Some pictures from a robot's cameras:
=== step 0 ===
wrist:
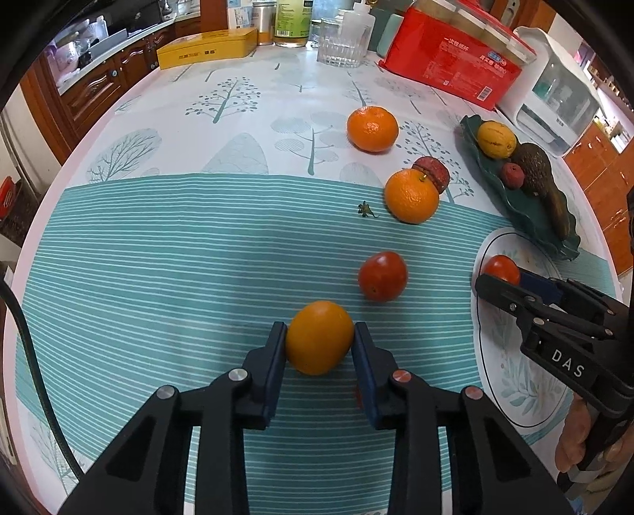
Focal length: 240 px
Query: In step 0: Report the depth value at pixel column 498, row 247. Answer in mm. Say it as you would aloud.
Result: one hundred seventy-nine millimetres
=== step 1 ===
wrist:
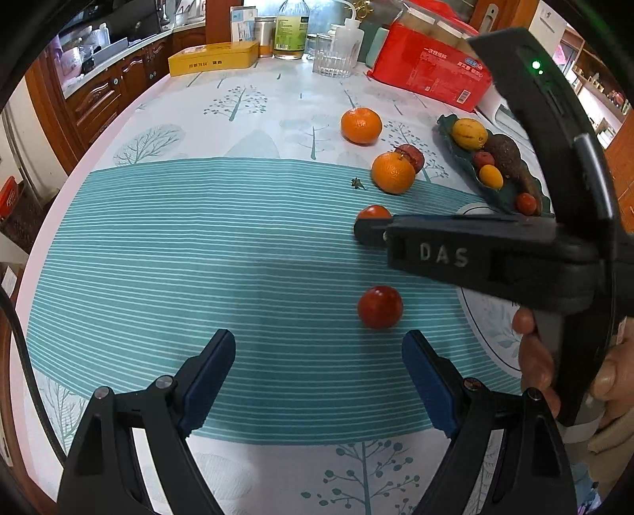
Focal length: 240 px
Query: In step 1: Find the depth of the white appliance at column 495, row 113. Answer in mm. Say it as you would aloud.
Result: three hundred ninety-three millimetres
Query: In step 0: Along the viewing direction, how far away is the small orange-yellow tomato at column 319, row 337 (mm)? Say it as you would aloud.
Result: one hundred millimetres
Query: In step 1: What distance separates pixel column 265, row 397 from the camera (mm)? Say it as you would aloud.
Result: one hundred twenty-five millimetres
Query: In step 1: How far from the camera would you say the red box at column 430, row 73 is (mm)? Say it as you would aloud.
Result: three hundred thirty-six millimetres
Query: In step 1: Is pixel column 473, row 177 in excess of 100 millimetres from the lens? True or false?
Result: true
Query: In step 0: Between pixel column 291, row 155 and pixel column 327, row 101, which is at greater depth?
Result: pixel column 327, row 101
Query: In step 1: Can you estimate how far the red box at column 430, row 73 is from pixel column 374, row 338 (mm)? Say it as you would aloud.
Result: five hundred twenty-one millimetres
